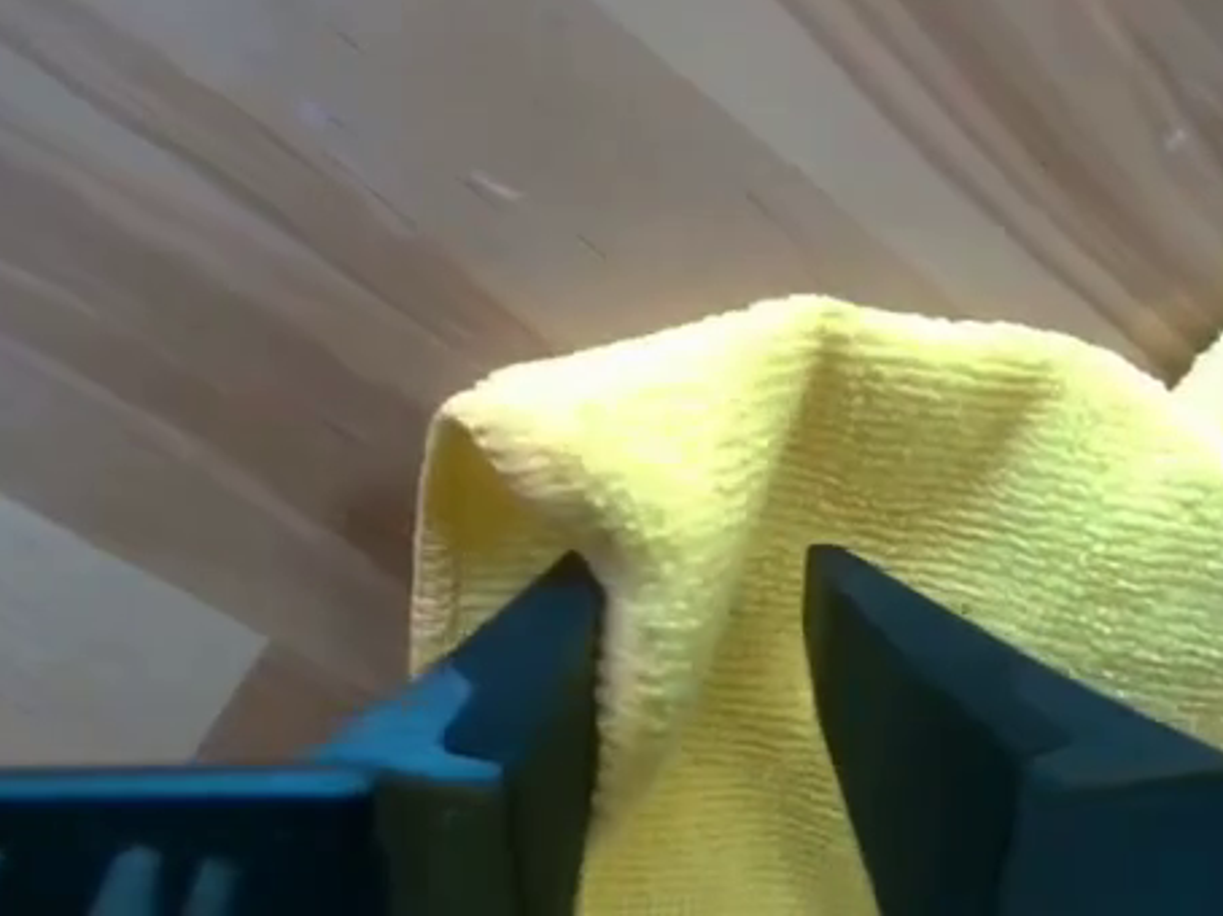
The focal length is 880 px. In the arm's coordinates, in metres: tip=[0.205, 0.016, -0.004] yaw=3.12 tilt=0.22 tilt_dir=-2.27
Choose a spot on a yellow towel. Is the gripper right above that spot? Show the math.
Yellow towel: at (1205, 534)
Where the gripper would land: (713, 583)
Error right in the image ≈ 0.065 m
Error up in the image ≈ 0.004 m
Image right, in the arm's axes = (cos(yaw), sin(yaw)) = (cos(3.12), sin(3.12)) = (-1.000, 0.022)
Image up, in the arm's axes = (-sin(yaw), cos(yaw)) = (-0.022, -1.000)
Move = error right × image right + error up × image up = 0.065 × (-1.000, 0.022) + 0.004 × (-0.022, -1.000) = (-0.065, -0.003) m
Goal = tip + move = (0.205, 0.016) + (-0.065, -0.003) = (0.140, 0.013) m
Length of the move = √((-0.065)² + (-0.003)²) = 0.065 m
Lined up (within 0.02 m)? 0.065 ≥ 0.02, so no
